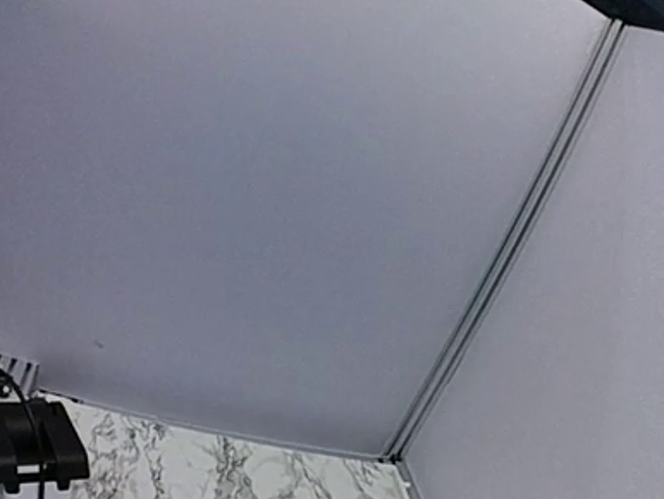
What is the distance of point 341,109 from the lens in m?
0.901

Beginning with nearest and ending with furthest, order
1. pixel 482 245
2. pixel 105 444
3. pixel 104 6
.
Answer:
pixel 104 6 < pixel 105 444 < pixel 482 245

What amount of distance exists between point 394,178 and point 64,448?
67.2 centimetres

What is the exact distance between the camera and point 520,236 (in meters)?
1.039

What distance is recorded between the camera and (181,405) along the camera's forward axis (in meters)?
1.058

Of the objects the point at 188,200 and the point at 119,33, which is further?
the point at 188,200

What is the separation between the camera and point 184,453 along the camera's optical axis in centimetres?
93.7

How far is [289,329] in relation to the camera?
1039 millimetres

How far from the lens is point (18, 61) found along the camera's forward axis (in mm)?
766

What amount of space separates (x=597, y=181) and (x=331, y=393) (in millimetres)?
620

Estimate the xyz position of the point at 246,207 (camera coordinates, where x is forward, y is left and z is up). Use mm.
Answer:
(934, 135, 66)

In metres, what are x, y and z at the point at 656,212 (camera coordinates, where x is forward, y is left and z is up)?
(0.754, -0.458, 0.054)

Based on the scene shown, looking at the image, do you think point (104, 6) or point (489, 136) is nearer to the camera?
point (104, 6)

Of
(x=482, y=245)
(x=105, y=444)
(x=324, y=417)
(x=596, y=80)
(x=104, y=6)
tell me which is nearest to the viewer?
(x=104, y=6)

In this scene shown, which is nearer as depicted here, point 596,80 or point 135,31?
point 135,31

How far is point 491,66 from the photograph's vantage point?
0.917 meters

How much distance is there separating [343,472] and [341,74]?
701 mm

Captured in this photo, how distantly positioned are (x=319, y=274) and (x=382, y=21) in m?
0.428

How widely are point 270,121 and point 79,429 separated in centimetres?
57.8

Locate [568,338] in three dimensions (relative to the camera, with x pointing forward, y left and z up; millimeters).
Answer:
(853, -361, -136)

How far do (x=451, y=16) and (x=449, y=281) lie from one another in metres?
0.469

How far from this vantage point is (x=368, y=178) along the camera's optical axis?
3.137ft

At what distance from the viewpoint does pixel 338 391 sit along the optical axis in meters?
1.116
